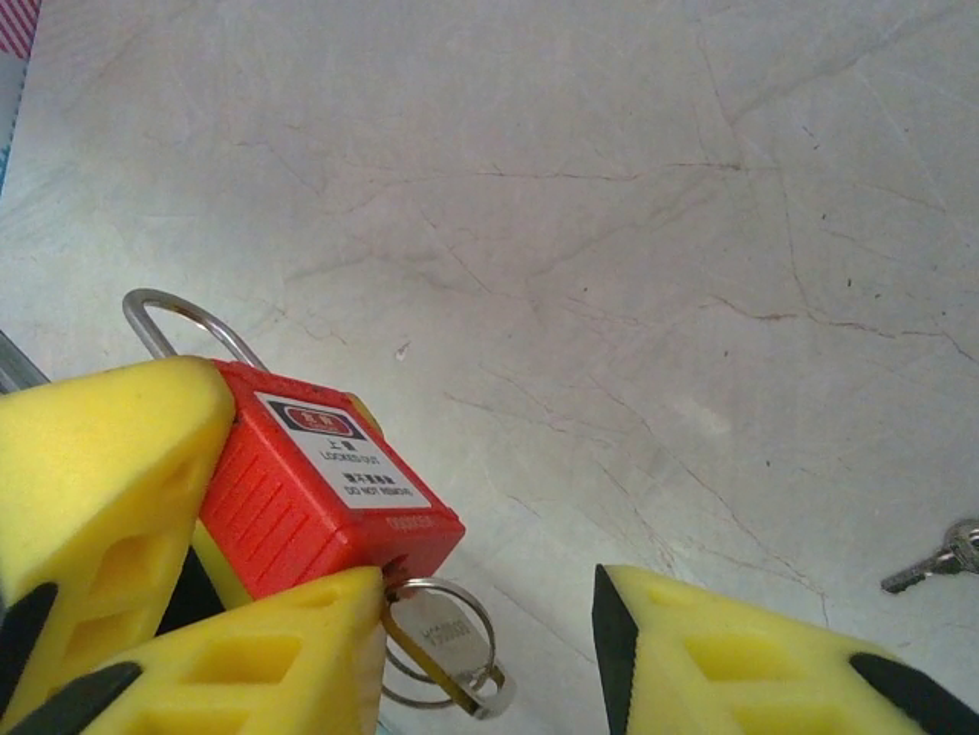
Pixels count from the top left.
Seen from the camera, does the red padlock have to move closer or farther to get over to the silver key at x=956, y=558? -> farther
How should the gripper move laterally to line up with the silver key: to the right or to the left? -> right
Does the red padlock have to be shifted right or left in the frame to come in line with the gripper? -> right
